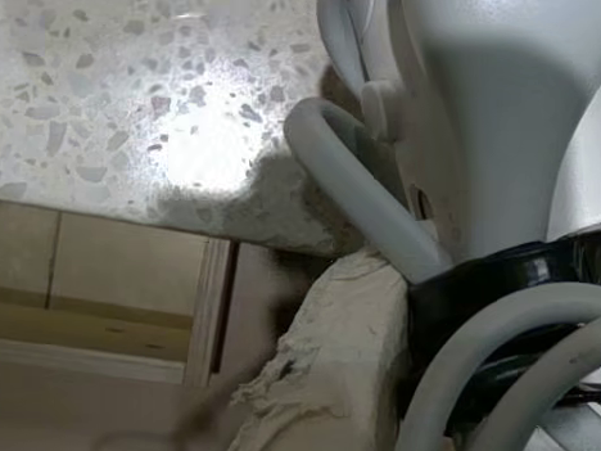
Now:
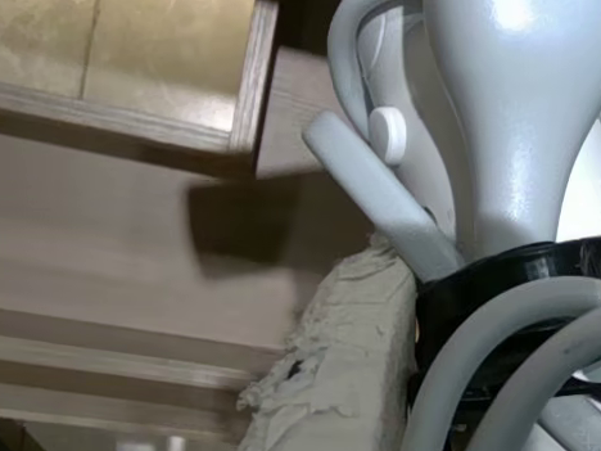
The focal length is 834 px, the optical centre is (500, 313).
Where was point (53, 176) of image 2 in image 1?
[38, 381]
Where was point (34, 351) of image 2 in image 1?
out of view
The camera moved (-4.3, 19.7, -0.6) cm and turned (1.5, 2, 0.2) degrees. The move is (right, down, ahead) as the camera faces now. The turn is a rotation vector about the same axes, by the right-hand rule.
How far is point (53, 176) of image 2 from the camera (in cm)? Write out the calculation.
In image 1: (38, 381)
Lens distortion: small
Without the rotation = (38, 381) rotated by (-1.5, -2, -0.2) degrees = (-2, 406)
Parallax in y = 406 − 176 = 230 px
Pixels from centre = 406 − 313 = 93 px
Depth = (focal length × move down − pixels from centre × move ahead) ÷ parallax = (834 × 19.7 − 93 × (-0.6)) ÷ 230 = (16429.8 − (-55.8)) ÷ 230 = 16485.6 ÷ 230 = 71.7 cm
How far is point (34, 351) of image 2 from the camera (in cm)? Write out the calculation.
In image 1: out of view, so can't triangulate
Depth ≈ 62.1 cm
